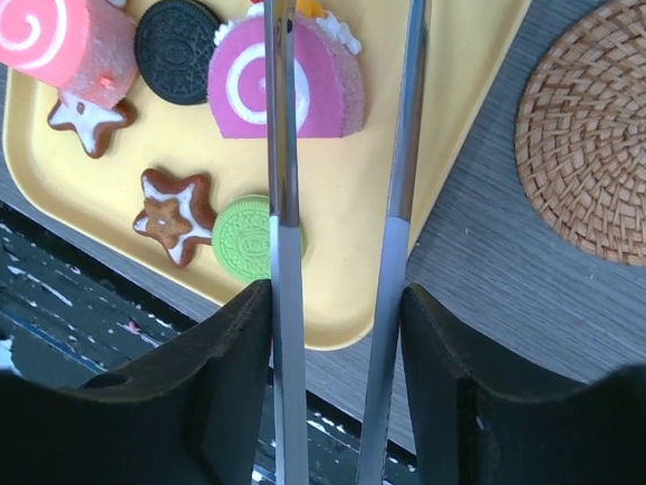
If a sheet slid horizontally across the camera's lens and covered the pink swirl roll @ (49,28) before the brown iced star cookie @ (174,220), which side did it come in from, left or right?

left

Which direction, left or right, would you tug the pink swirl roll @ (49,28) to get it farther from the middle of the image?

left

